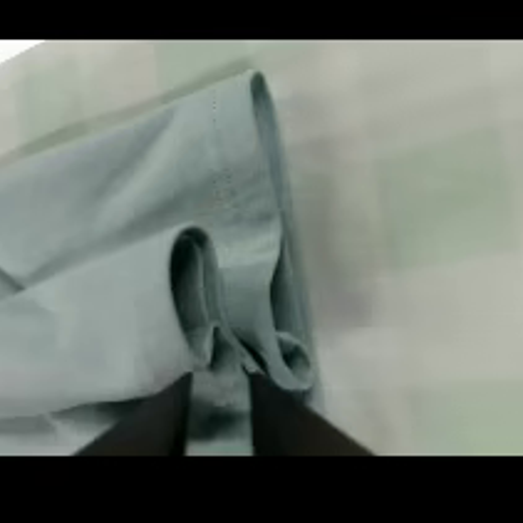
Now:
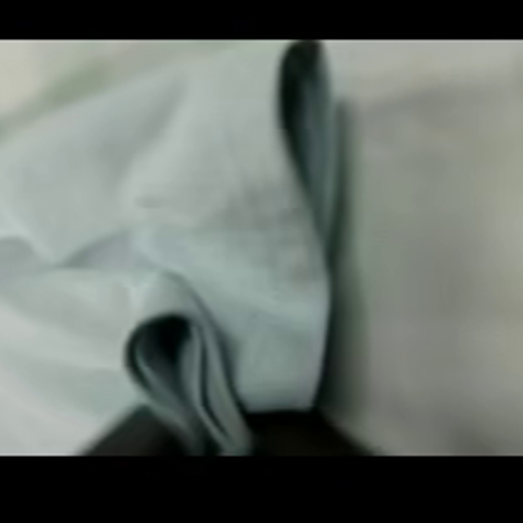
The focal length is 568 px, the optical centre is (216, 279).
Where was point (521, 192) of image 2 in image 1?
[391, 188]
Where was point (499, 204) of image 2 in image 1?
[379, 195]
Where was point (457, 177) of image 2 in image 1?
[356, 182]
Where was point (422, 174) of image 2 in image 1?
[335, 184]
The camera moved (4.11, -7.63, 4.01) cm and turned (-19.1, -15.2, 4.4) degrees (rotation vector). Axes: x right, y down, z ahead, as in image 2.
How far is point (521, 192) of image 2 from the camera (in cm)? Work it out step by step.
In image 1: (391, 188)
Lens distortion: small
Without the rotation = (391, 188) rotated by (19.1, 15.2, -4.4) degrees = (597, -82)
Disparity in y = -82 − 192 = -274 px
Pixels from centre = -82 − 279 = -361 px
Depth = (focal length × move down − pixels from centre × move ahead) / disparity = (568 × (-7.63) − (-361) × 4.01) / (-274) = (-4333.84 − (-1447.61)) / (-274) = -2886.23 / (-274) = 10.5 cm
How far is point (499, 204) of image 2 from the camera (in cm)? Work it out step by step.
In image 1: (379, 195)
Lens distortion: small
Without the rotation = (379, 195) rotated by (19.1, 15.2, -4.4) degrees = (579, -68)
Disparity in y = -68 − 204 = -272 px
Pixels from centre = -68 − 279 = -347 px
Depth = (focal length × move down − pixels from centre × move ahead) / disparity = (568 × (-7.63) − (-347) × 4.01) / (-272) = (-4333.84 − (-1391.47)) / (-272) = -2942.37 / (-272) = 10.8 cm
